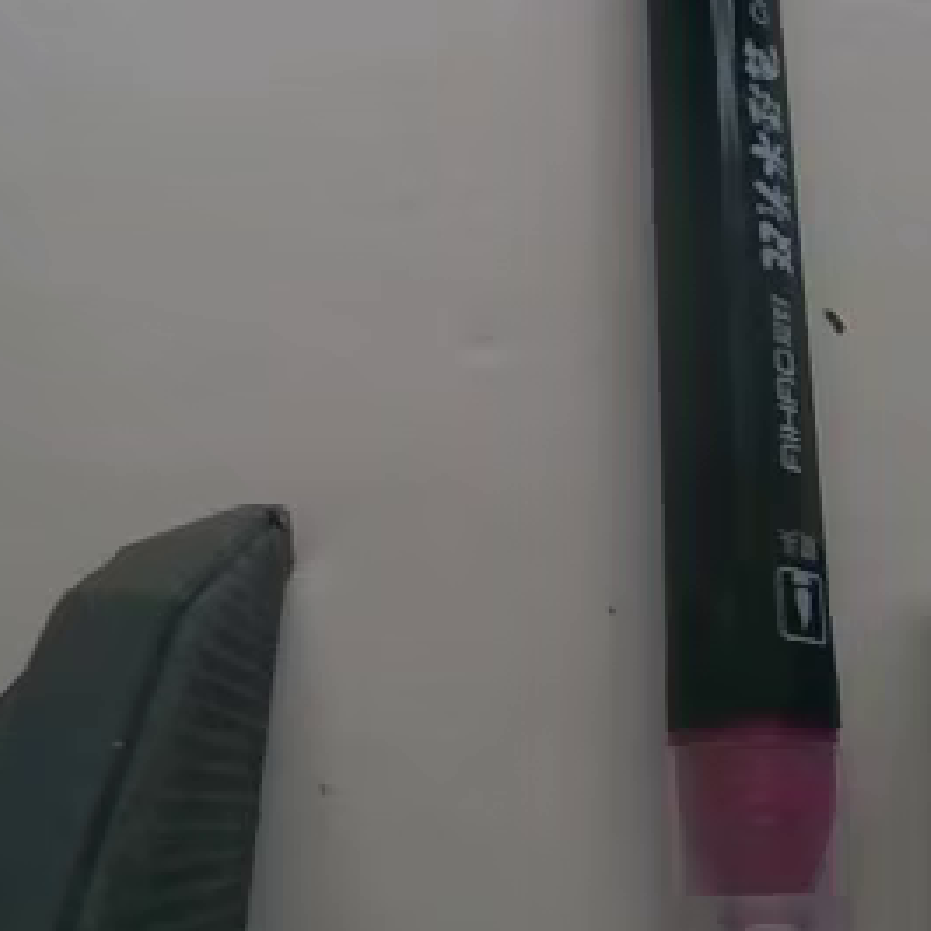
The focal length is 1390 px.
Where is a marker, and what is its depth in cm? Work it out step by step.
Position in the image: (736, 313)
Edge pixels: (660, 450), (817, 445)
Span in pixels = sqrt((817 - 660)**2 + (450 - 445)**2) = 157 px
True span ~ 1.2 cm
Distance from the camera = focal length * true span / span in pixels = 1390 * 1.2 / 157 = 10.6 cm
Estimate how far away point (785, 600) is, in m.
0.10
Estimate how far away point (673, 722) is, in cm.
9.9
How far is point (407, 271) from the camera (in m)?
0.12
